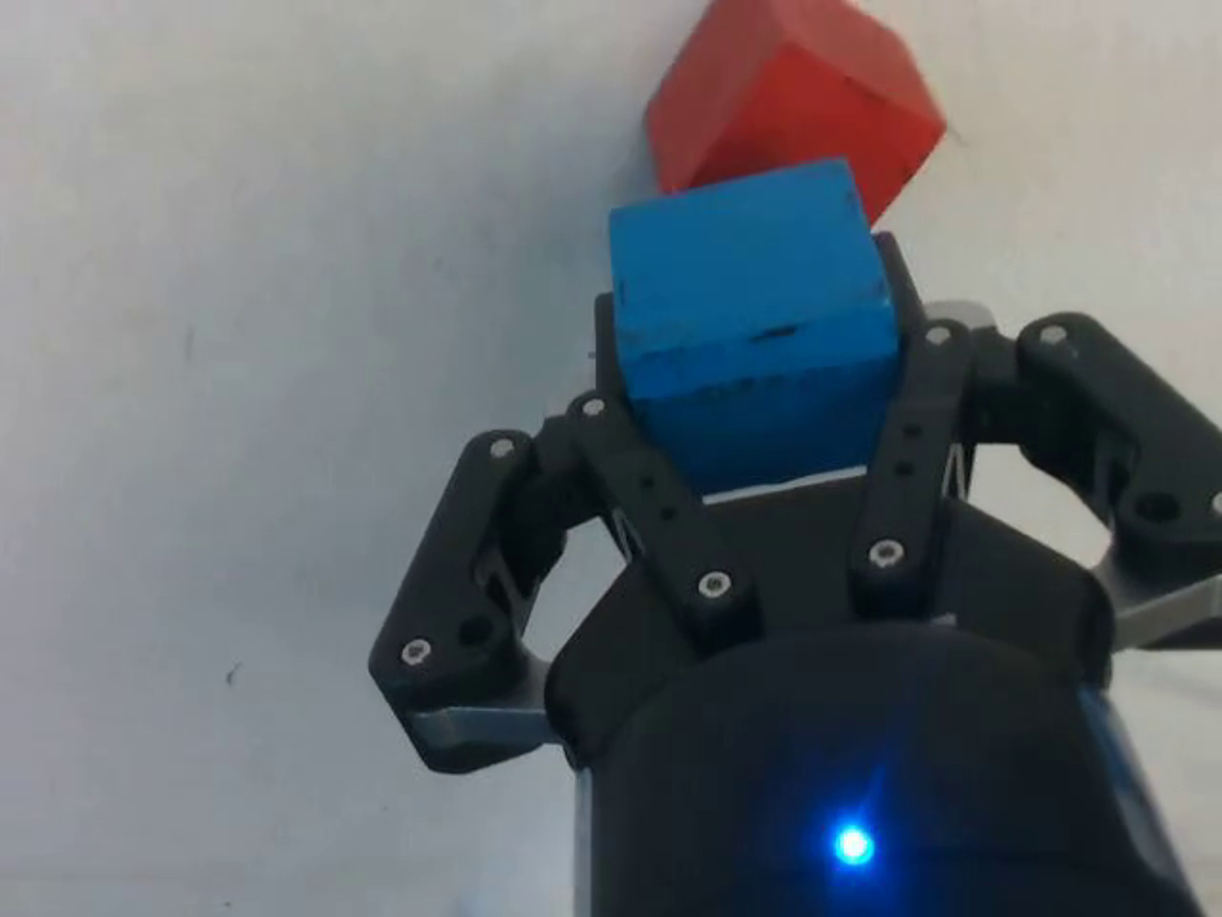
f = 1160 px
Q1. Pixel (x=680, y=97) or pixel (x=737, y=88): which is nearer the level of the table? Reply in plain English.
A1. The one that's lower is pixel (x=680, y=97).

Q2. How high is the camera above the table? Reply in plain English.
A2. The lens's height over the table is 28.6 cm.

